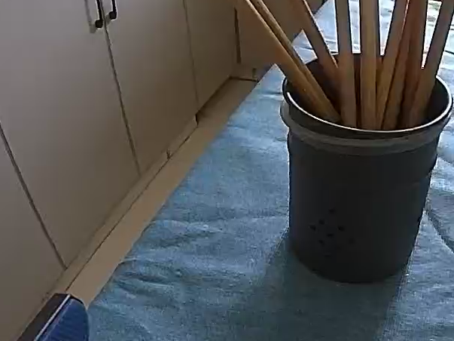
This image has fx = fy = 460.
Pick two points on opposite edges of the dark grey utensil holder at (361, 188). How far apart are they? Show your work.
Real size: about 7.1 cm
Edge pixels: (288, 182), (430, 180)
Size in pixels = sqrt((430 - 288)^2 + (182 - 180)^2) = 142 px
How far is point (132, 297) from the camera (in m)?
0.238
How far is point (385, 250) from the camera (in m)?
0.235
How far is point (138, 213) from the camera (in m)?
1.315
